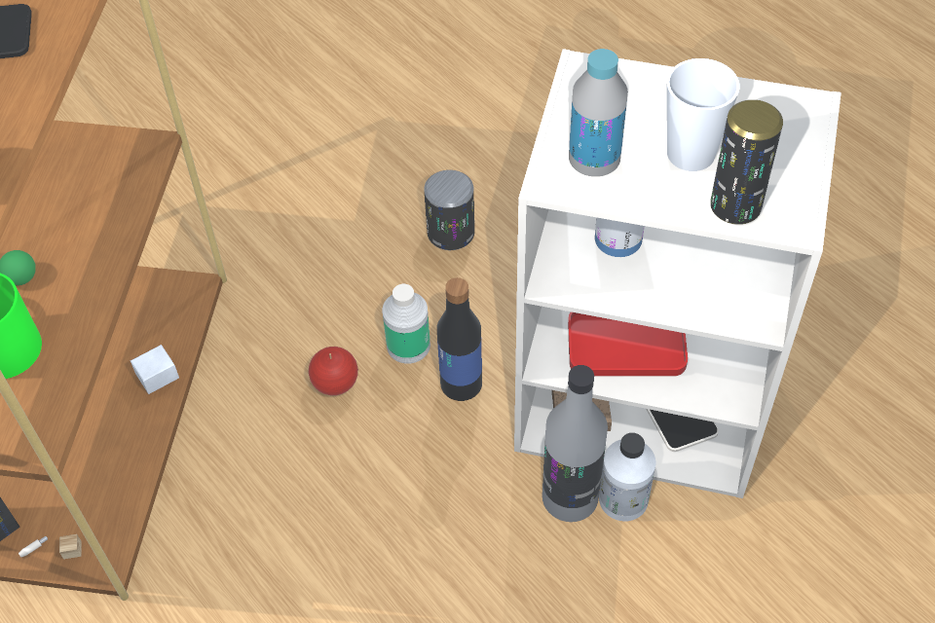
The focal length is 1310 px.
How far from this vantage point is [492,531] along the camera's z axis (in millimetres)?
1740

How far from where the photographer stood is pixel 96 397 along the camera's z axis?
6.094 ft

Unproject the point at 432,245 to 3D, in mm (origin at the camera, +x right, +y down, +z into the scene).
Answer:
(-53, -101, 2023)

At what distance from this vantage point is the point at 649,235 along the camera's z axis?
1.57m

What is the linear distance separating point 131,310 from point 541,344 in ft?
2.12

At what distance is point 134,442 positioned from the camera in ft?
5.95

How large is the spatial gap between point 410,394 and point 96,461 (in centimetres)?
44.1

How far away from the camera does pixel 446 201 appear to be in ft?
6.33

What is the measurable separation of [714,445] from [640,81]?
0.57 metres

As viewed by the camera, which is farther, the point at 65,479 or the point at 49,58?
the point at 65,479

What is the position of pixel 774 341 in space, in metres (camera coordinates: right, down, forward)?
(0.346, 0.033, 1.474)

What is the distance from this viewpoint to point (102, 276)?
1590mm

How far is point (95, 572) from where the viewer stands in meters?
1.70

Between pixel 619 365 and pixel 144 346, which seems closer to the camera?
pixel 619 365

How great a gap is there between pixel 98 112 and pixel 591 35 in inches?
33.62

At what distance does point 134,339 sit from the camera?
1915 mm

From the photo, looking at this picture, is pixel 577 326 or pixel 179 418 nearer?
pixel 577 326
